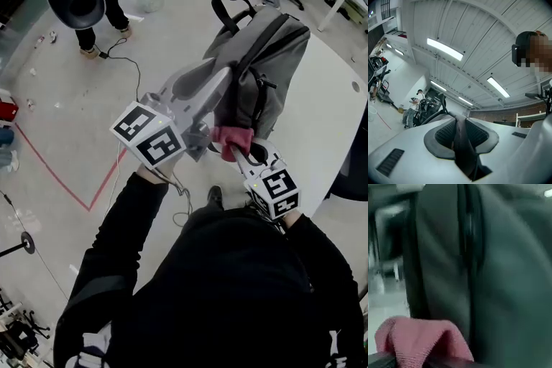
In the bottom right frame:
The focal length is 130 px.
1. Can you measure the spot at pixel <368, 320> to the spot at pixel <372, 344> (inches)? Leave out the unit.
31.0
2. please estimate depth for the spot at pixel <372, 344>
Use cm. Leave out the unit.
135.0
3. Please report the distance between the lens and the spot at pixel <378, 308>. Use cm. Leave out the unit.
244.5
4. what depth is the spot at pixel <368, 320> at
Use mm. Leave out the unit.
1916
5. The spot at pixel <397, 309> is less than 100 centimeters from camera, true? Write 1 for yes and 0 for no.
0
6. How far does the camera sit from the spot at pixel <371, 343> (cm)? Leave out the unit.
136.5
